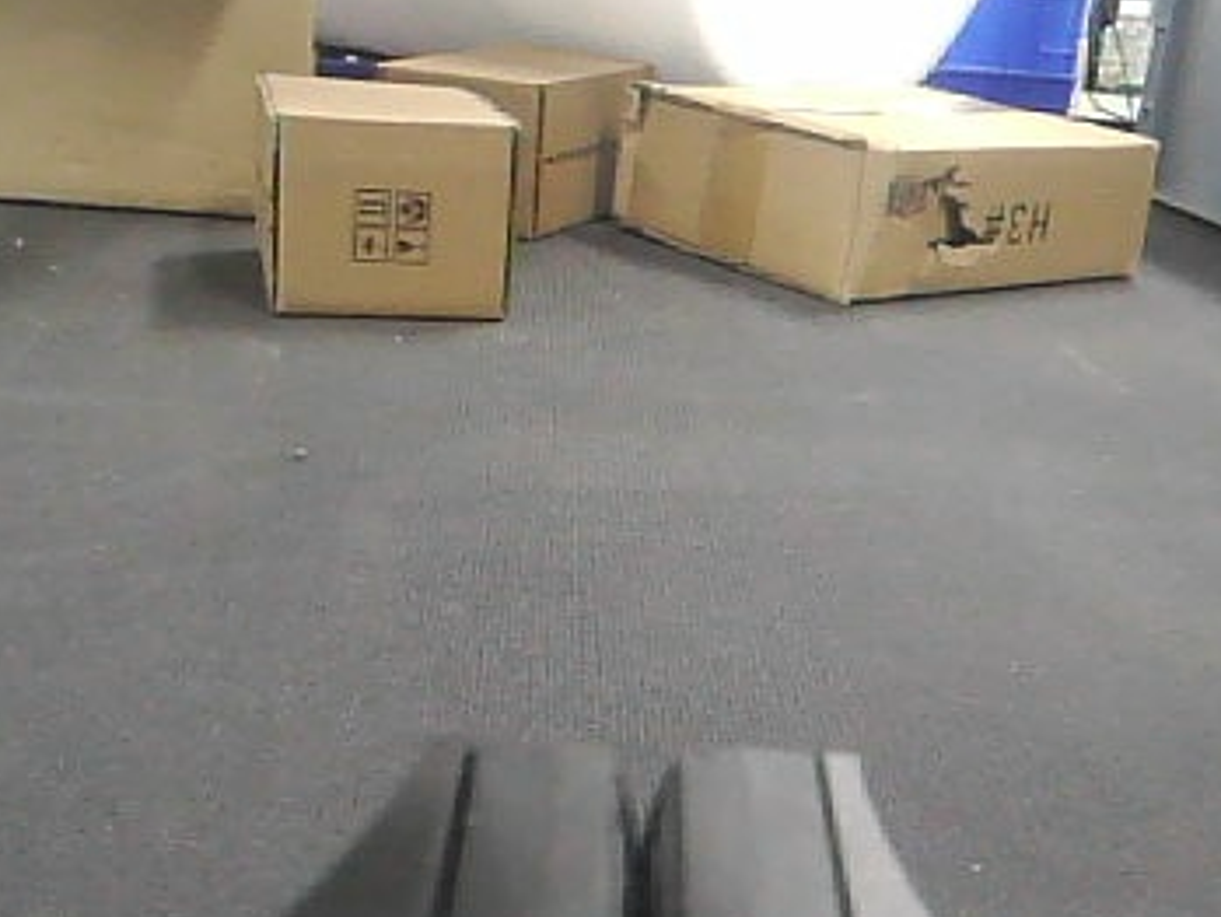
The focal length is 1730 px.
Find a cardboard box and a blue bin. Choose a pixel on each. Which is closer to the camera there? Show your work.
Cardboard box: at (848, 197), depth ≈ 91.1 cm
Blue bin: at (1019, 47), depth ≈ 156.8 cm
Depths: 91.1 < 156.8
Closer to the camera: cardboard box
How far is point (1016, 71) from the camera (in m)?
1.575
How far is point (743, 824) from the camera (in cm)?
10.5
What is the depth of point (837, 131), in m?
0.918
